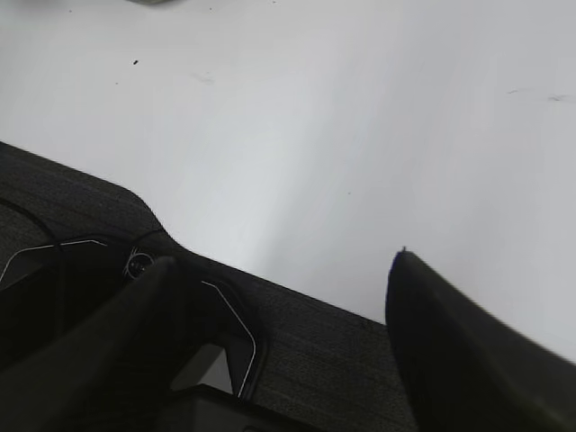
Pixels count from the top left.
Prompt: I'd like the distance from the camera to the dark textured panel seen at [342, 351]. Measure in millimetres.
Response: About 1054 mm.

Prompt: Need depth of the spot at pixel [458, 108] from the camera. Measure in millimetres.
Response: About 300 mm.

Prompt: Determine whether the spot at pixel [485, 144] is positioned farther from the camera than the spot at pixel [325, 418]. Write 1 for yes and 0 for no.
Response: 0

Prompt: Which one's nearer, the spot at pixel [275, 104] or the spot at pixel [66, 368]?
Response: The spot at pixel [66, 368].

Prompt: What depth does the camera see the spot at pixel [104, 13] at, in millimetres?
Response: About 306 mm.

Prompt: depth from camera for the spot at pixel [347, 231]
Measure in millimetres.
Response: About 291 mm.

